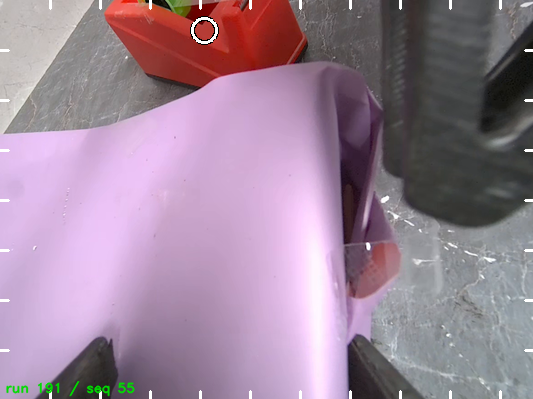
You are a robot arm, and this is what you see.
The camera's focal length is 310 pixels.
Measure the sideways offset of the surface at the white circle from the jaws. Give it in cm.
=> Left: 1.4 cm
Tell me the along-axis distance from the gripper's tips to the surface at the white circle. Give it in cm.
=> 17.1 cm
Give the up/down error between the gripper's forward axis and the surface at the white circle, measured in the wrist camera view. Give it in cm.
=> Up: 8.3 cm
